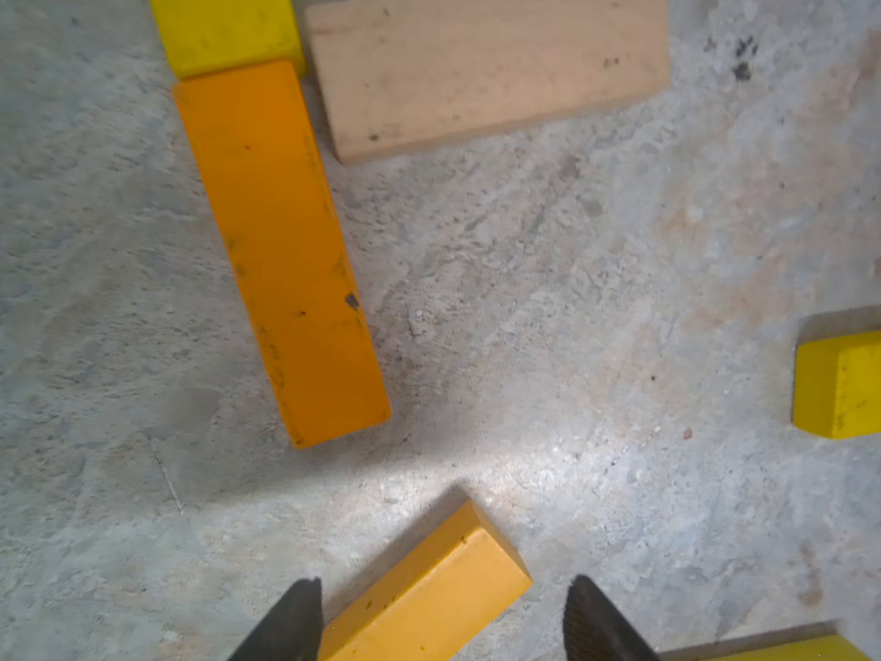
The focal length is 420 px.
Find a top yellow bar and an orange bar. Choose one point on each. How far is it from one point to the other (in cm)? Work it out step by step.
Top yellow bar: pixel (222, 5), depth ≈ 9.1 cm
Orange bar: pixel (243, 109), depth ≈ 9.7 cm
Gap across the image ≈ 1.9 cm
Depth gap = 9.7 − 9.1 = 0.6 cm
Total distance = √(gap across the image² + depth gap²) = √(1.9² + 0.6²) = 2.0 cm
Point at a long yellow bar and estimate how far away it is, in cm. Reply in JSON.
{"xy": [446, 591], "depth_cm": 12.7}
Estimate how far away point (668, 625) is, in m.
0.16
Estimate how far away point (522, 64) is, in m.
0.10
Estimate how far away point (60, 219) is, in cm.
10.7
